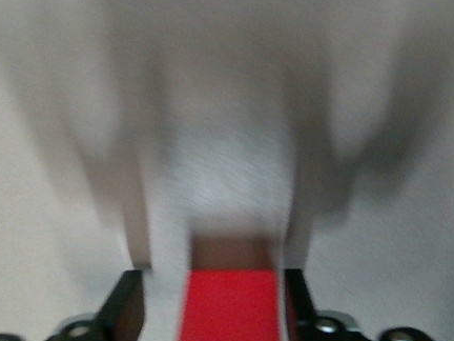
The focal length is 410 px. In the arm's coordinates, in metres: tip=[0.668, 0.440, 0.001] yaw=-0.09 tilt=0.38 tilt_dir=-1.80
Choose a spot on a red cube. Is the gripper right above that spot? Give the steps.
Red cube: at (229, 312)
Going straight down, the gripper lands at: (213, 287)
Gap right in the picture ≈ 0.008 m
Gap up in the picture ≈ 0.012 m (measured in the arm's xy plane; from this camera angle, the point appears below the landing spot)
Picture right, in the arm's axes = (cos(yaw), sin(yaw)) = (cos(-0.09), sin(-0.09)) = (0.996, -0.090)
Picture up, in the arm's axes = (-sin(yaw), cos(yaw)) = (0.090, 0.996)
Move = gap right × picture right + gap up × picture up = 0.008 × (0.996, -0.090) + 0.012 × (0.090, 0.996) = (0.009, 0.011) m
Target = tip + move = (0.668, 0.440) + (0.009, 0.011) = (0.677, 0.451) m
Distance to move = √(0.009² + 0.011²) = 0.014 m
Lined up (within 0.02 m)? 0.014 < 0.02, so yes
